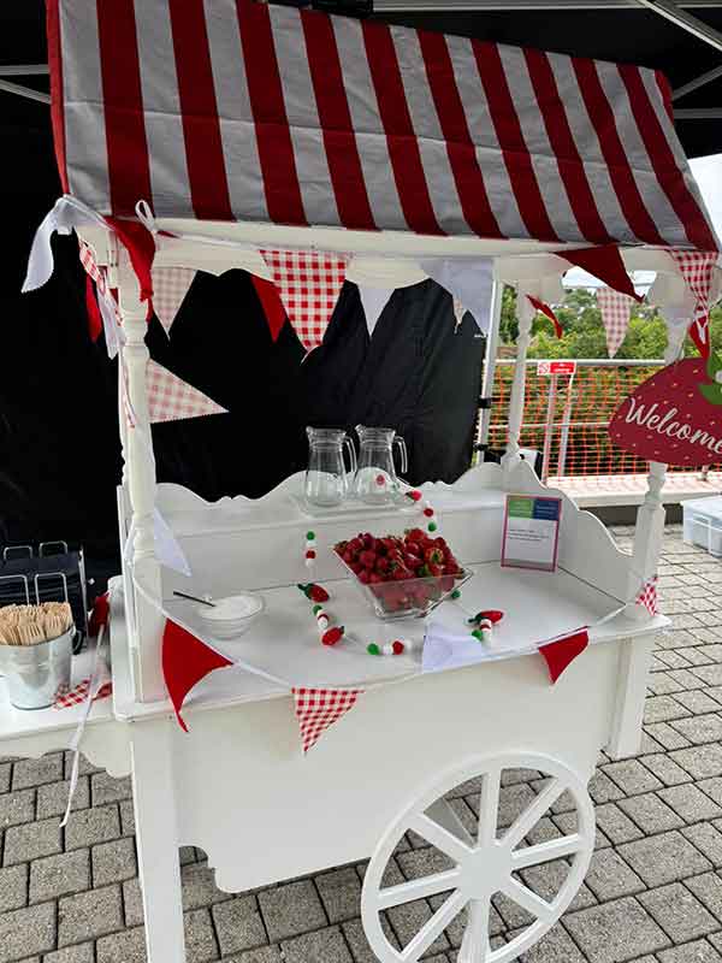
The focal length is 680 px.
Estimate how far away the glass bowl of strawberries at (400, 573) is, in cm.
167.4
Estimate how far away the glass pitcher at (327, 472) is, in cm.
201.2
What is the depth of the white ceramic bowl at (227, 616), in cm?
160.3
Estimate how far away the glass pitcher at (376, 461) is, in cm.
203.7
